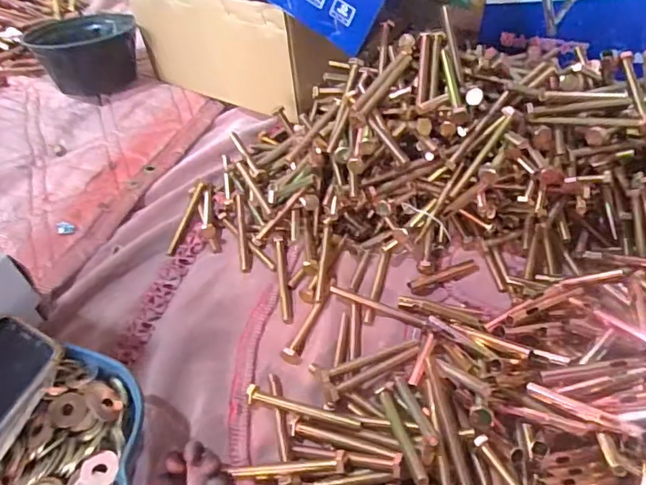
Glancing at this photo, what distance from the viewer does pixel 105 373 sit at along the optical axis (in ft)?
1.344

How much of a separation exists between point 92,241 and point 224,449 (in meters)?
0.302

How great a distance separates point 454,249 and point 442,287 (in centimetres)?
5.9

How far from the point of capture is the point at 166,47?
0.752 m

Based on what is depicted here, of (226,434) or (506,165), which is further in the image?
(506,165)

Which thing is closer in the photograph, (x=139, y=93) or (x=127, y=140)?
(x=127, y=140)

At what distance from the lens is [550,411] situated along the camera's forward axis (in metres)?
0.408

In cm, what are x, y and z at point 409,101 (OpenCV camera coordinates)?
(8.8, -14.4, 51.9)

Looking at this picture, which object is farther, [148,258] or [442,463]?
[148,258]

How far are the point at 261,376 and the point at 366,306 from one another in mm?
124

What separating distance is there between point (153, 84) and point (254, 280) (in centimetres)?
42.4

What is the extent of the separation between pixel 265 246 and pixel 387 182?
0.154 m

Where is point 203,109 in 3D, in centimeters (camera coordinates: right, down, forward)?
(-17.5, -19.5, 74.9)

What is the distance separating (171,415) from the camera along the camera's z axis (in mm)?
438

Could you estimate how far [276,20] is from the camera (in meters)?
0.596

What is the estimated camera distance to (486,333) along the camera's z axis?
0.471 metres

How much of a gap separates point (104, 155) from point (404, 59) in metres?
0.410

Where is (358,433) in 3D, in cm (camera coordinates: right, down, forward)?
(2.9, 15.3, 40.9)

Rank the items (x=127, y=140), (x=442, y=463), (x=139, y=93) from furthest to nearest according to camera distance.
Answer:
(x=139, y=93) > (x=127, y=140) > (x=442, y=463)

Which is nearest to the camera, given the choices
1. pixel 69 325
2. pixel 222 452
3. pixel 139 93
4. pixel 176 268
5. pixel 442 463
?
pixel 442 463

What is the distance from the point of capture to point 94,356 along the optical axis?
410 mm

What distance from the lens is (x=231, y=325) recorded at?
50.2 cm

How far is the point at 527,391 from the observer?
1.366 feet
